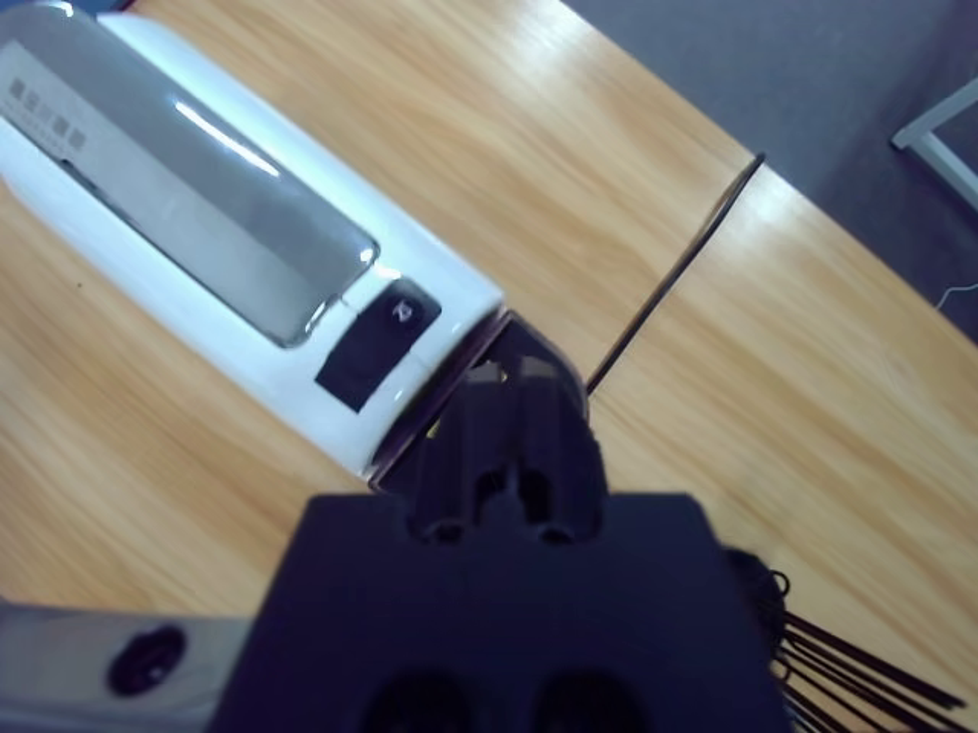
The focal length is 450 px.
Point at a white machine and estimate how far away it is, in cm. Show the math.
Position in the image: (211, 209)
Edges: (139, 304), (286, 121)
Size in pixels = sqrt((286 - 139)**2 + (304 - 121)**2) = 235 px
Real size ~ 9.0 cm
Depth = focal length * real size / size in pixels = 450 * 9.0 / 235 = 17.2 cm
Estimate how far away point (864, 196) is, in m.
1.281
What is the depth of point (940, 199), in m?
1.304
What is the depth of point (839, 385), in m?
0.406
